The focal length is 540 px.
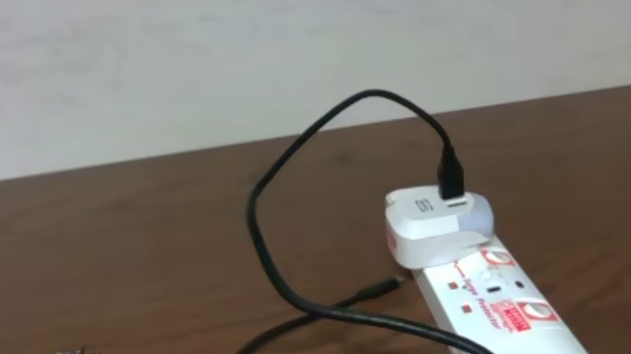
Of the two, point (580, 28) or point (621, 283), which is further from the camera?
point (580, 28)

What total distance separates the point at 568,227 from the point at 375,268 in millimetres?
154

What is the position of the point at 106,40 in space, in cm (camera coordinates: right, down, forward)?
(-20.4, -13.4, 55.0)

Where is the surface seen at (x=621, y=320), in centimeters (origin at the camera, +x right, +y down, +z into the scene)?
(18.6, 8.7, 30.9)

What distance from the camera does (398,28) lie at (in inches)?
22.73

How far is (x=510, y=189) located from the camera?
0.46m

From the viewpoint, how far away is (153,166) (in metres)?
0.58

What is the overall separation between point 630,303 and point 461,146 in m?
0.25

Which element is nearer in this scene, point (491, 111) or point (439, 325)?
point (439, 325)

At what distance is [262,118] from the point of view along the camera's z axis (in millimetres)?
603

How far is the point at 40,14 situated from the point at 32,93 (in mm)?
80

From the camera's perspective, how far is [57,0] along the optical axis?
20.85 inches

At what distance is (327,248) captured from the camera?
415 mm

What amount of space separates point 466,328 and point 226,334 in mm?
156

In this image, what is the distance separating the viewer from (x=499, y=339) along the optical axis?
0.27 metres

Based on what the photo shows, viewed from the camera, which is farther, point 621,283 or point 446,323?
point 621,283

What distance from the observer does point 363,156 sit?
0.55 m
